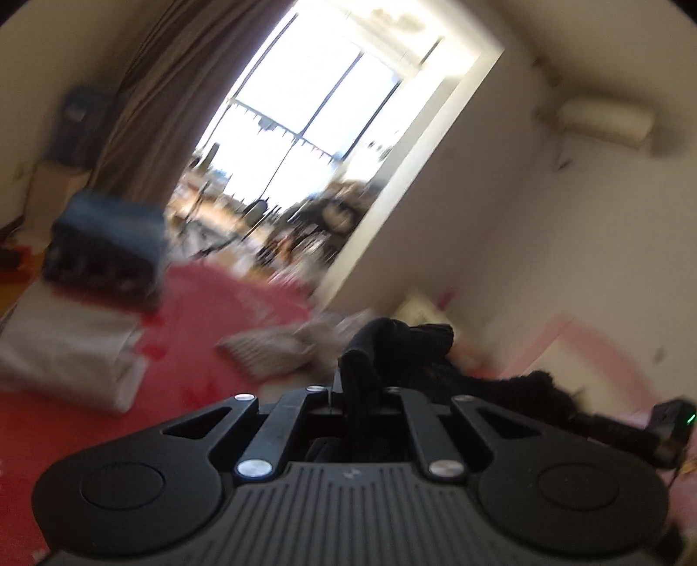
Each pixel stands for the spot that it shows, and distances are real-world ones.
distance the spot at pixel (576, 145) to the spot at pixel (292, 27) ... 2.8 m
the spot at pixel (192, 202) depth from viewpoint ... 2.2 m
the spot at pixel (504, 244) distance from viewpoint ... 2.1 m
